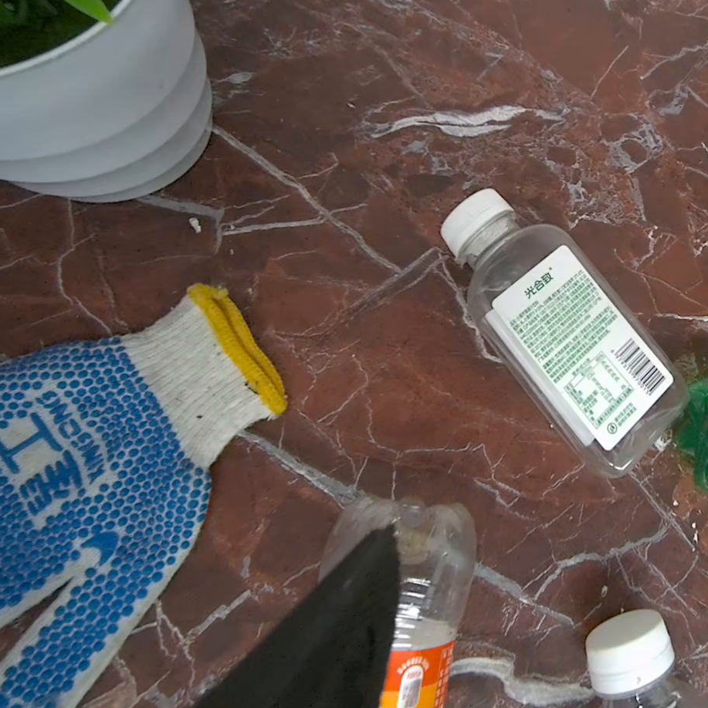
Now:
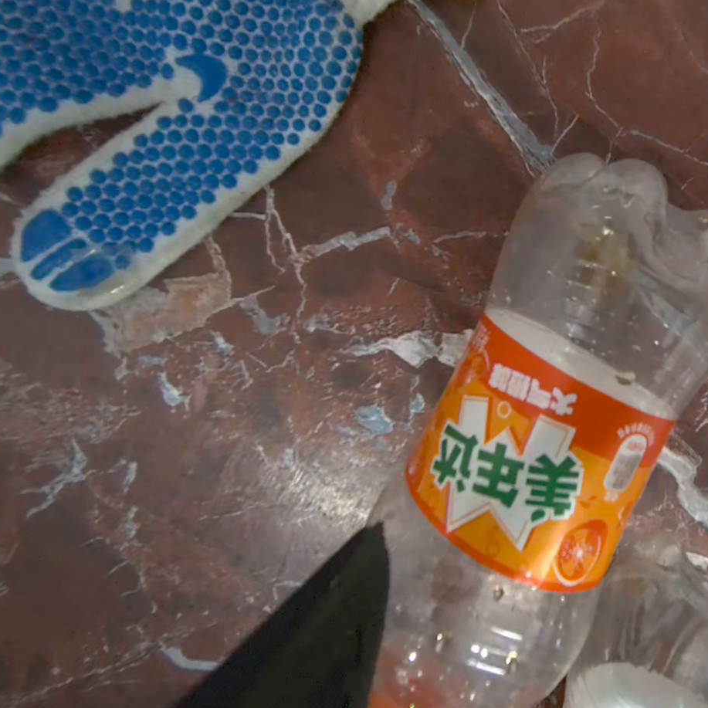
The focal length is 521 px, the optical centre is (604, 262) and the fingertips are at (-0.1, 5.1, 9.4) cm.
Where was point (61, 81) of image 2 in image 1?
out of view
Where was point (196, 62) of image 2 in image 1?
[95, 540]
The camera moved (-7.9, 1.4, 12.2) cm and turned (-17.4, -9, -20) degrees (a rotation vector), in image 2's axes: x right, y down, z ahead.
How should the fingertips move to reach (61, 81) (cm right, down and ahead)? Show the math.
Match in image 1: out of view, so can't triangulate
Depth by eye: about 13.5 cm
Right of the camera: about -14.1 cm
Down from the camera: about -4.4 cm
Offset = (right, down, depth) - fingertips = (-14.1, -4.4, 13.5) - (-0.1, 5.1, 9.4) = (-14.0, -9.5, 4.1) cm
If I closed now, would that point be between the fingertips? no
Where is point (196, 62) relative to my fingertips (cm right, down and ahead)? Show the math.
Match in image 1: (95, 540)
Lens distortion: small, but non-square pixels can throw off triangulation
Depth by eye: about 14.2 cm
Right of the camera: about -11.1 cm
Down from the camera: about -5.1 cm
Offset = (right, down, depth) - fingertips = (-11.1, -5.1, 14.2) - (-0.1, 5.1, 9.4) = (-11.0, -10.2, 4.8) cm
If I closed now, would that point be between the fingertips? no
